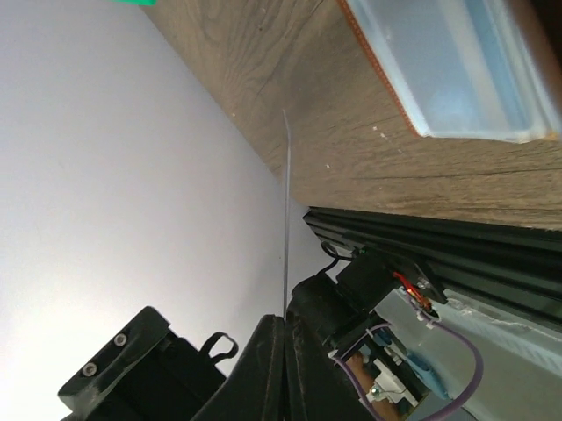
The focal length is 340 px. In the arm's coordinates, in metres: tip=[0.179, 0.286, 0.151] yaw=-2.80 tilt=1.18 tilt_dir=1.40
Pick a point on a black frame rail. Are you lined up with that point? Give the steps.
Black frame rail: pixel (506, 267)
Where the gripper would land, going straight down: right of the image
Gap right in the image ≈ 0.085 m, ignoring height (the point only appears left of the landing spot because of the viewpoint)
Gap up in the image ≈ -0.152 m
Image right, in the arm's axes = (cos(yaw), sin(yaw)) = (cos(-2.80), sin(-2.80)) = (-0.942, -0.335)
Image up, in the arm's axes = (-sin(yaw), cos(yaw)) = (0.335, -0.942)
Move = gap right × image right + gap up × image up = 0.085 × (-0.942, -0.335) + (-0.152) × (0.335, -0.942) = (-0.131, 0.115) m
Goal = tip + move = (0.179, 0.286) + (-0.131, 0.115) = (0.048, 0.401) m
Distance to move = √((-0.131)² + 0.115²) = 0.174 m
Lined up (within 0.02 m)? 0.174 ≥ 0.02, so no
